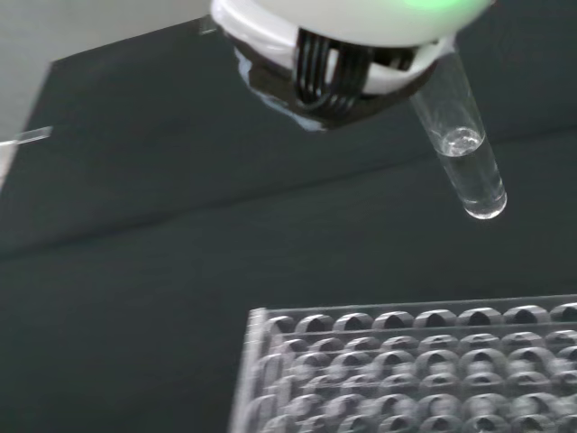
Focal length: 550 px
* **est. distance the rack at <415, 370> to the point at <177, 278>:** 21.8 cm
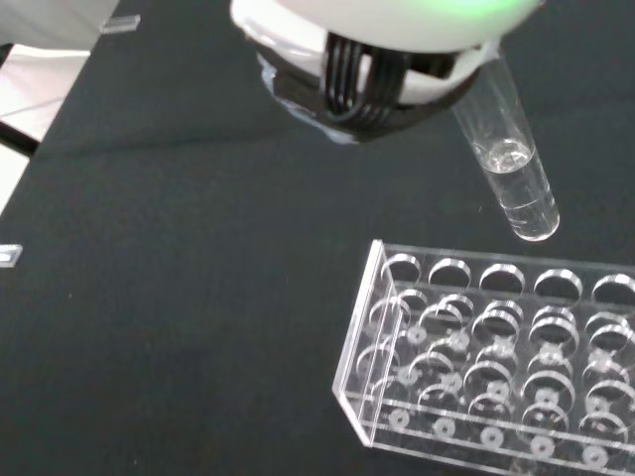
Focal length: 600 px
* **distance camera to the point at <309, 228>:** 41.9 cm
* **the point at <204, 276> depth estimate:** 41.6 cm
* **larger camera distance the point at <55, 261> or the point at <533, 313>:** the point at <55, 261>
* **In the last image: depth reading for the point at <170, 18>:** 62.0 cm
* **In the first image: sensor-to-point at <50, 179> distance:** 61.1 cm
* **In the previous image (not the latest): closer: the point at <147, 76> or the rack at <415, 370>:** the rack at <415, 370>
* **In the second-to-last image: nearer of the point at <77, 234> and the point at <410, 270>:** the point at <410, 270>
